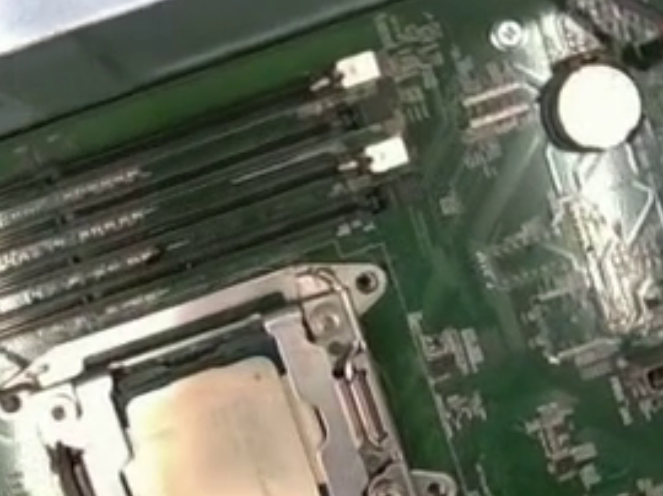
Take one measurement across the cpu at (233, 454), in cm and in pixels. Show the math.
Physical size ≈ 4.8 cm
Edges: (125, 487), (313, 431)
Size in pixels = √((313 - 125)² + (487 - 431)²) = 196 px
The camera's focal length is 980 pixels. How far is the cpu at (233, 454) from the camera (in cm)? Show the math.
Depth = focal length · physical size / size in pixels = 980 · 4.8 / 196 = 24.0 cm
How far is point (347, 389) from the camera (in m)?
0.24
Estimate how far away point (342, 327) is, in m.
0.24
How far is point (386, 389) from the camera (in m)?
0.24
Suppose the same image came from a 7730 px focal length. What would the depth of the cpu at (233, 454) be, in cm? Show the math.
Depth = focal length · physical size / size in pixels = 7730 · 4.8 / 196 = 189.3 cm
